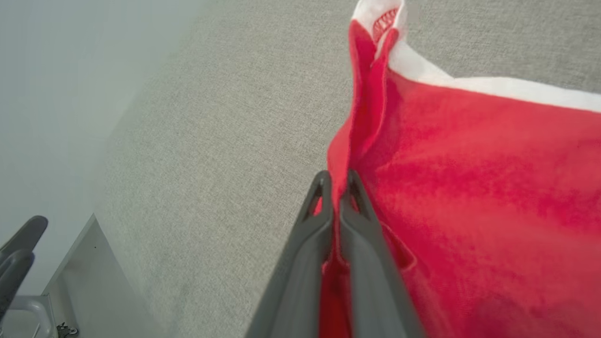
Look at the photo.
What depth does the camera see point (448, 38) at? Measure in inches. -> I'd estimate 7.5 in.
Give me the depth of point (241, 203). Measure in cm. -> Its depth is about 24.2 cm.
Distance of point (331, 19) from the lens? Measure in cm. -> Estimated at 27.0 cm.
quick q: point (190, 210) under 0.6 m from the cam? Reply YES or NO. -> YES
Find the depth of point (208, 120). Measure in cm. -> About 31.4 cm from the camera.
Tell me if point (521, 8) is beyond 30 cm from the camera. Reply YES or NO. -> NO
